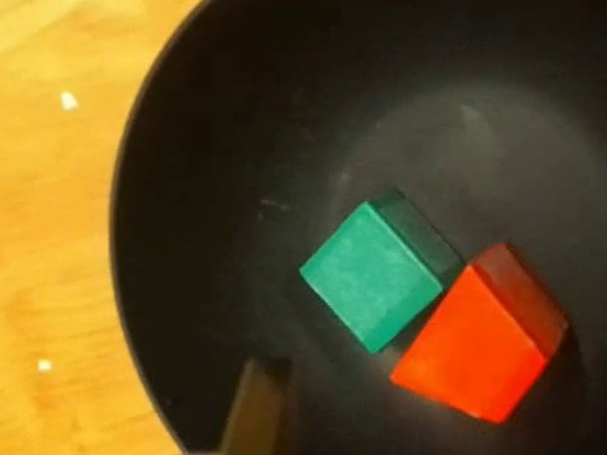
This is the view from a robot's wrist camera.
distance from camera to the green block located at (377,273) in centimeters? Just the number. 27.1
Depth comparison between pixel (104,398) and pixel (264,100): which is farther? pixel (104,398)
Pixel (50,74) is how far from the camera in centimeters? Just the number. 35.3
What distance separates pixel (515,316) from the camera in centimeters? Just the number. 25.1
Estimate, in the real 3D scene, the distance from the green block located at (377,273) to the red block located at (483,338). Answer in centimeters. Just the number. 3.6
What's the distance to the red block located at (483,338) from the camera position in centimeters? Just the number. 25.2
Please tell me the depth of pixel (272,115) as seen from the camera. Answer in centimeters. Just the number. 28.7
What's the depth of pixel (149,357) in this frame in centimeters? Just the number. 28.6
